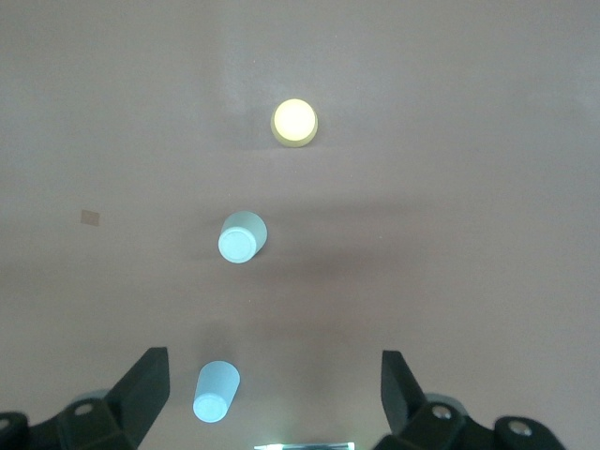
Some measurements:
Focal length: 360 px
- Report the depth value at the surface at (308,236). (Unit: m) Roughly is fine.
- It's 0.62 meters away.
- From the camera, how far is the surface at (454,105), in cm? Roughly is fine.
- It's about 58 centimeters away.
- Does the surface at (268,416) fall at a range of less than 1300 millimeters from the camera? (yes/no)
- Yes
